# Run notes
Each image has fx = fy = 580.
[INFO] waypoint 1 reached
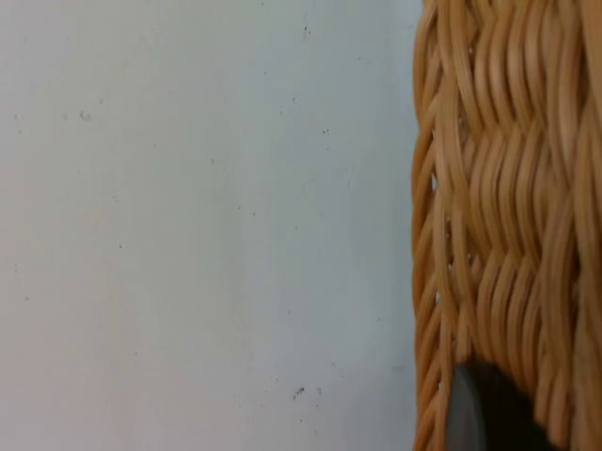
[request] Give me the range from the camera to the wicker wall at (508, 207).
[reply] 10.7cm
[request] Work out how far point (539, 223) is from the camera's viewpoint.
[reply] 10.3cm
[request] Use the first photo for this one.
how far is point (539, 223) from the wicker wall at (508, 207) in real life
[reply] 0.7cm
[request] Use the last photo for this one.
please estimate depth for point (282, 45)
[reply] 25.7cm
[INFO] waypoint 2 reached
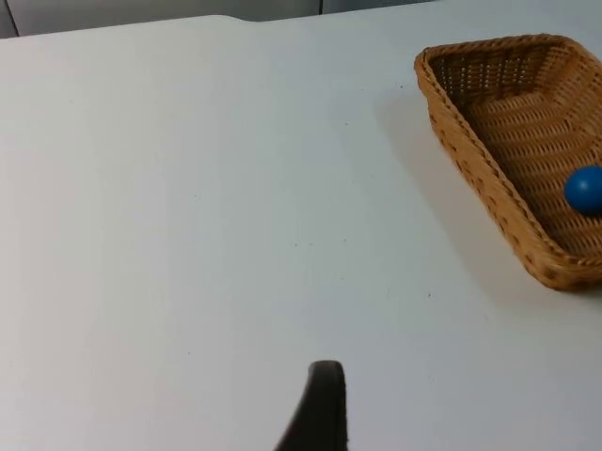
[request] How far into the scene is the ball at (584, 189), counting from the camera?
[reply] 52.5cm
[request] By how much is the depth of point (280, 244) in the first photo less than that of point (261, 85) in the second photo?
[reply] 41.1cm
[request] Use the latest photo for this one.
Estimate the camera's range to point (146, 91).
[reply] 64.8cm
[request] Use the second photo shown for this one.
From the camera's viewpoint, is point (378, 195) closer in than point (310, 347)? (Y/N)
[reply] N
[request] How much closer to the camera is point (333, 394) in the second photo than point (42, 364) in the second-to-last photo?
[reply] 10.2cm
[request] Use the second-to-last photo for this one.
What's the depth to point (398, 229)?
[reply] 29.9cm
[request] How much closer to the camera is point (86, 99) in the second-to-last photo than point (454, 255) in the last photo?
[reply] 30.5cm
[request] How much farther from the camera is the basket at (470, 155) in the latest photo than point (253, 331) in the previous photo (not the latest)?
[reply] 28.5cm
